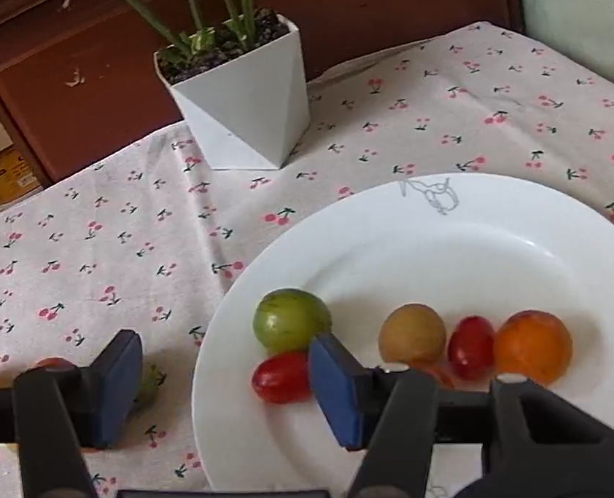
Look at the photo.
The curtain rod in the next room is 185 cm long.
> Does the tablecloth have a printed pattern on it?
Yes, it does
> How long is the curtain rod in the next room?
The curtain rod is 185 cm long.
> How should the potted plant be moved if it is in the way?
Hold it by the pot and keep it upright so the soil doesn't spill.
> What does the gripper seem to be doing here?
Sorting or moving small produce
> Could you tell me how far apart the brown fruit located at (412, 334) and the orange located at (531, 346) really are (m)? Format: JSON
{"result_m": 0.05}
